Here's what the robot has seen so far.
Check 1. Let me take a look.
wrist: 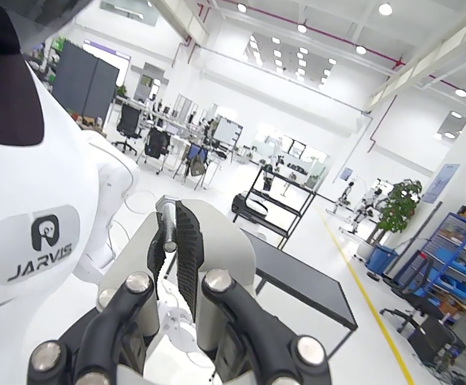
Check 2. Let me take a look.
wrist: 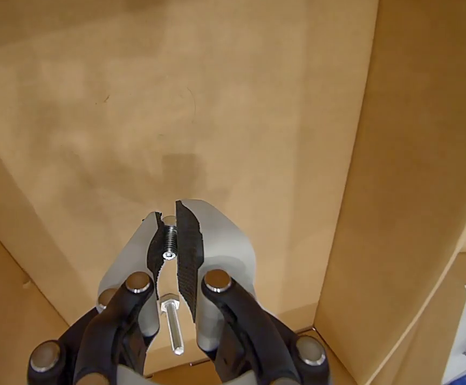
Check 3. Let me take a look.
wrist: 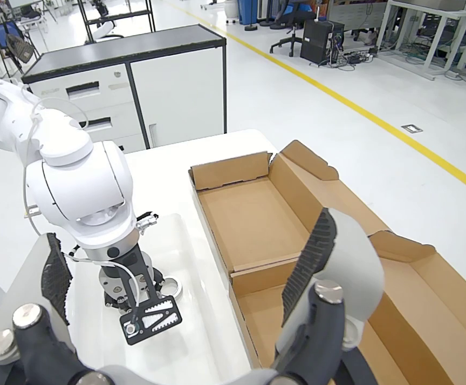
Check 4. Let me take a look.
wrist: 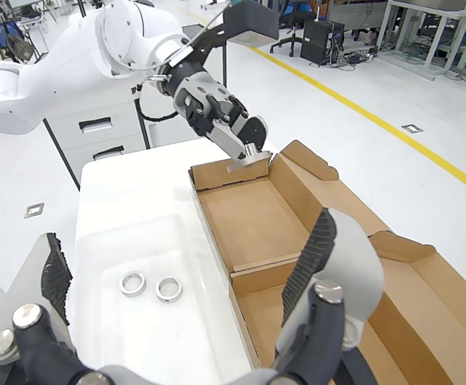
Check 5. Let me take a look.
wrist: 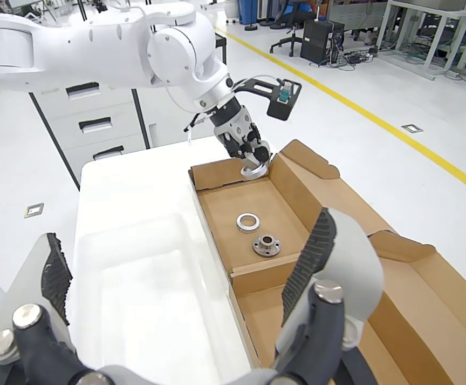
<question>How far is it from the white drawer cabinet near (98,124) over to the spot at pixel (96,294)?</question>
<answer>0.8 meters</answer>
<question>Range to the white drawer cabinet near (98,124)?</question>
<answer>1.0 meters</answer>
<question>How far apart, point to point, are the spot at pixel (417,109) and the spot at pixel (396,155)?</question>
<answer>0.9 meters</answer>
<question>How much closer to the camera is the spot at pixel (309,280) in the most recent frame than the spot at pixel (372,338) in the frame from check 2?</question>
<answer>0.1 meters</answer>
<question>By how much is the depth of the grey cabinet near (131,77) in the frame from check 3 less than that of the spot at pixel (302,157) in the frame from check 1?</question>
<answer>6.5 meters</answer>
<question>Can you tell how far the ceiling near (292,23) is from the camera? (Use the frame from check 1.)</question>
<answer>6.9 meters</answer>
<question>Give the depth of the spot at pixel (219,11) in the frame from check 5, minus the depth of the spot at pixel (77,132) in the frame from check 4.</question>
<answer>4.3 meters</answer>
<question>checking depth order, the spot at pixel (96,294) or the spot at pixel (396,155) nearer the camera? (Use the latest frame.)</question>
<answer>the spot at pixel (96,294)</answer>
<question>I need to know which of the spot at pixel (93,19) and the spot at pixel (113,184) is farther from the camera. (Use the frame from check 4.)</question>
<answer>the spot at pixel (113,184)</answer>
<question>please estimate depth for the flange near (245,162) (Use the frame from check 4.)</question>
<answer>0.3 meters</answer>
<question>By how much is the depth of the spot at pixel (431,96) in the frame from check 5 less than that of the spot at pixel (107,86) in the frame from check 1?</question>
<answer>2.2 meters</answer>
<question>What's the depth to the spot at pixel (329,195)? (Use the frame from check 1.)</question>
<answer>7.5 meters</answer>
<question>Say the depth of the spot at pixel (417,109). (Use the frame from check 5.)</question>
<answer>2.5 meters</answer>
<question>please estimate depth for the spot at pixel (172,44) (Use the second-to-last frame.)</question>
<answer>0.3 meters</answer>
